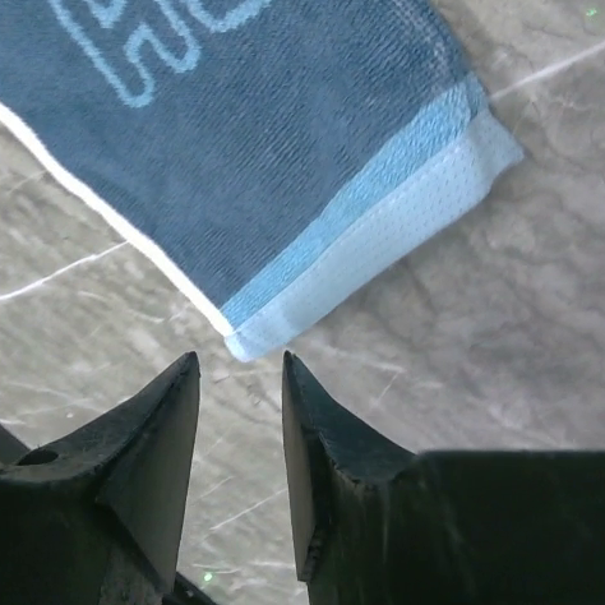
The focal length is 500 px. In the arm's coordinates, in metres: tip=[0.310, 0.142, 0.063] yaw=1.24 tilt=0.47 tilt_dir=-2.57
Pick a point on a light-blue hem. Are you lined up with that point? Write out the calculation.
Light-blue hem: pixel (455, 179)
Going straight down, the gripper lands at: (288, 289)
Gap right in the picture ~ 0.048 m
Gap up in the picture ~ 0.048 m
Picture right, in the arm's axes = (cos(yaw), sin(yaw)) = (cos(1.24), sin(1.24)) = (0.325, 0.946)
Picture up, in the arm's axes = (-sin(yaw), cos(yaw)) = (-0.946, 0.325)
Move = gap right * picture right + gap up * picture up = 0.048 * (0.325, 0.946) + 0.048 * (-0.946, 0.325) = (-0.030, 0.061) m
New position = tip + move = (0.310, 0.142) + (-0.030, 0.061) = (0.280, 0.203) m
Distance to move = sqrt((-0.030)**2 + 0.061**2) = 0.068 m
Lined up (within 0.02 m)? 0.068 >= 0.02, so no
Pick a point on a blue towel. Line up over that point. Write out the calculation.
Blue towel: pixel (276, 146)
Going straight down, the gripper lands at: (288, 289)
Gap right in the picture ~ -0.007 m
Gap up in the picture ~ 0.051 m
Picture right, in the arm's axes = (cos(yaw), sin(yaw)) = (cos(1.24), sin(1.24)) = (0.325, 0.946)
Picture up, in the arm's axes = (-sin(yaw), cos(yaw)) = (-0.946, 0.325)
Move = gap right * picture right + gap up * picture up = -0.007 * (0.325, 0.946) + 0.051 * (-0.946, 0.325) = (-0.051, 0.010) m
New position = tip + move = (0.310, 0.142) + (-0.051, 0.010) = (0.259, 0.152) m
Distance to move = sqrt((-0.051)**2 + 0.010**2) = 0.052 m
Lined up before moving (within 0.02 m)? 0.052 >= 0.02, so no
